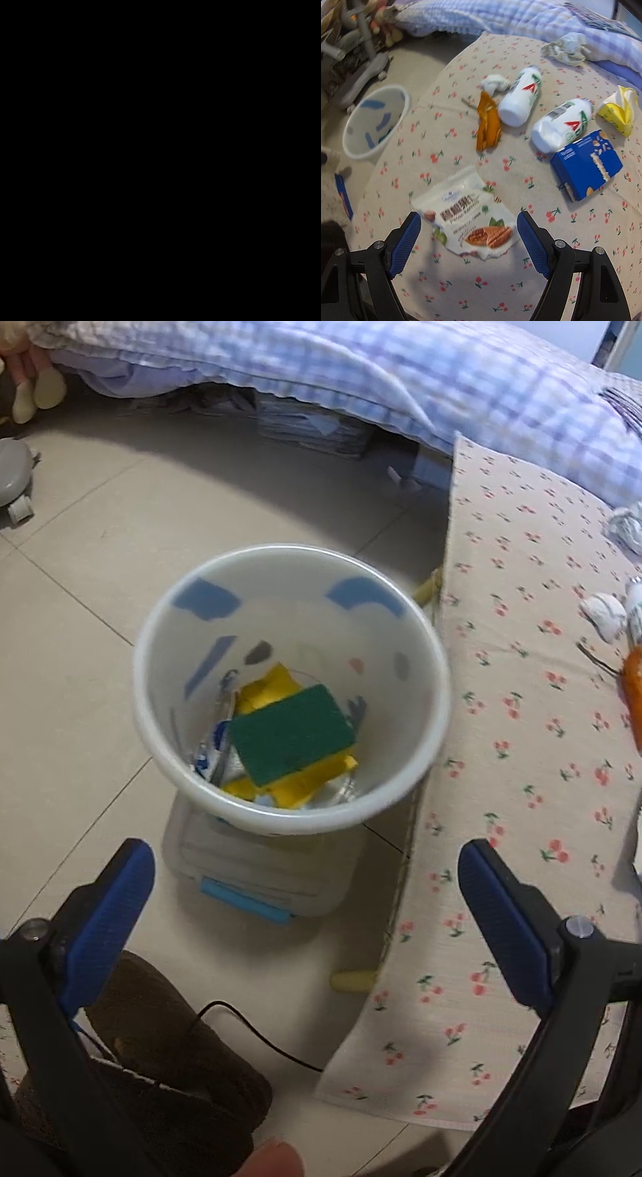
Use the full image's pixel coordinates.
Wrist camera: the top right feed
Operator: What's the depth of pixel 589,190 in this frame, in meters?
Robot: 0.125 meters
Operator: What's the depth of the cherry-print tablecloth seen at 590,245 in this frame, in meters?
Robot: 0.124 meters
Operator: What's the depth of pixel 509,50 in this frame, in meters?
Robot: 0.261 meters
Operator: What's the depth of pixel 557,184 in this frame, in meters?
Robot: 0.155 meters
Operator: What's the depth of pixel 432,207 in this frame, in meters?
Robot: 0.139 meters
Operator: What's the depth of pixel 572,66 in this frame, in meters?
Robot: 0.234 meters
